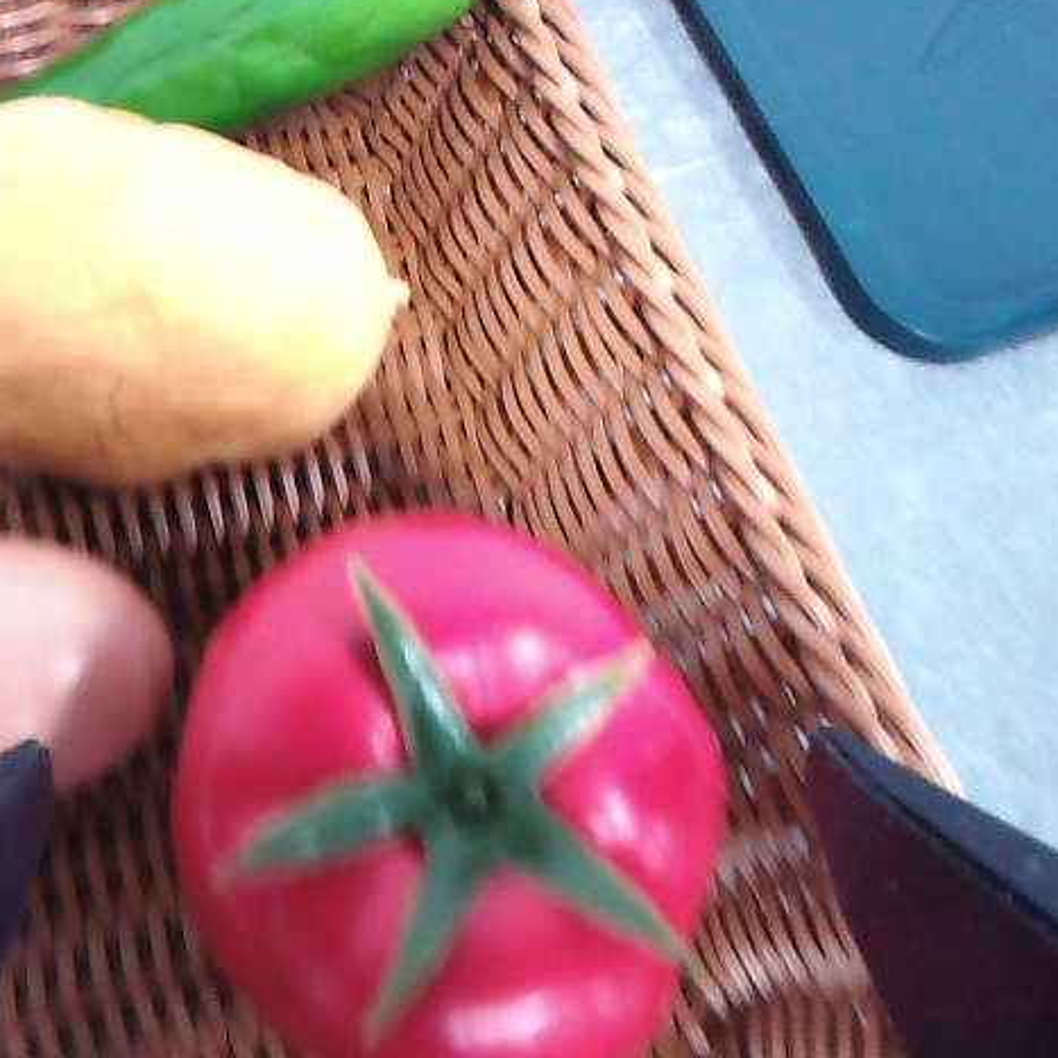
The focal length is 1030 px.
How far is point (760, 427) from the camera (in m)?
0.169
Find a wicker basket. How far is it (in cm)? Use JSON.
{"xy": [560, 390], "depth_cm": 19.9}
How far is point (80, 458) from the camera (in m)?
0.180
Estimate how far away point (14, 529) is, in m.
0.211
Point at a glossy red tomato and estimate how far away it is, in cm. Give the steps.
Pixel: (449, 780)
Edge pixels: (175, 785), (721, 785)
Apparent span = 721 - 175 = 546 px
True span ≈ 7.5 cm
Depth = focal length * true span / apparent span = 1030 * 7.5 / 546 = 14.1 cm
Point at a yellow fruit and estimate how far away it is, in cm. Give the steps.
Pixel: (91, 293)
Edge pixels: (71, 474), (152, 123)
Apparent span = sqrt((152 - 71)^2 + (474 - 123)^2) = 360 px
True span ≈ 6.2 cm
Depth = focal length * true span / apparent span = 1030 * 6.2 / 360 = 17.7 cm
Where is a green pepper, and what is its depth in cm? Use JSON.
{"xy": [232, 48], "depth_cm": 20.3}
